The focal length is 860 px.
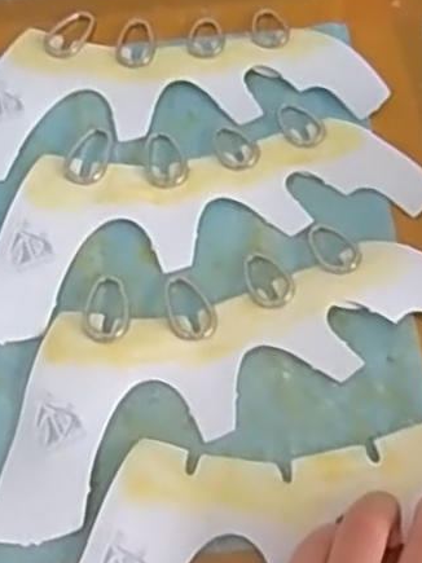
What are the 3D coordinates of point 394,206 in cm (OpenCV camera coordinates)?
(8.6, -3.5, 40.3)

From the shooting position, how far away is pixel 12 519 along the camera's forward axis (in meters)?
0.344

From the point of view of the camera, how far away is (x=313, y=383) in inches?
14.50

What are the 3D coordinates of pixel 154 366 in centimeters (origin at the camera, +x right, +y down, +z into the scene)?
(-2.4, 3.6, 36.6)

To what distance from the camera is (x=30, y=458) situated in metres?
0.350

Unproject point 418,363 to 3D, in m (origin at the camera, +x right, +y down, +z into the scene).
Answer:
(0.088, 0.034, 0.373)

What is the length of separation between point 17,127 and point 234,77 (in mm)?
111

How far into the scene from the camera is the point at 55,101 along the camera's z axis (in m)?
0.423

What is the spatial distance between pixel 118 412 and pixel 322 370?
0.088m

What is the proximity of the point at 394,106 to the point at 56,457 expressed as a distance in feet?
0.754

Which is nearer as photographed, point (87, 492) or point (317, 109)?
point (87, 492)

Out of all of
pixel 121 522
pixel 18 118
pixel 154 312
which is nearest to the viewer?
pixel 121 522

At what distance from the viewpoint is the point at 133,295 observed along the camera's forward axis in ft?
1.250

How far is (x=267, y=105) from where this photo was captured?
1.382 ft

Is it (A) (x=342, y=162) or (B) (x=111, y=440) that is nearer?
(B) (x=111, y=440)

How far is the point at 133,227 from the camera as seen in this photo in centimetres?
39.6

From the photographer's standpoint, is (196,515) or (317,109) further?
(317,109)

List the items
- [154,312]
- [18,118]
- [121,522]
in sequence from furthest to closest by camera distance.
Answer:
[18,118], [154,312], [121,522]

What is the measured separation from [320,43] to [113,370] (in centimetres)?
19.9

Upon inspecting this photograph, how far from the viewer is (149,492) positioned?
34.1 centimetres

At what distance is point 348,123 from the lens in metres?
0.414

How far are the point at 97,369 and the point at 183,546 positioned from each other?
0.079 m

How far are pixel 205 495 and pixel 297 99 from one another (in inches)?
7.72
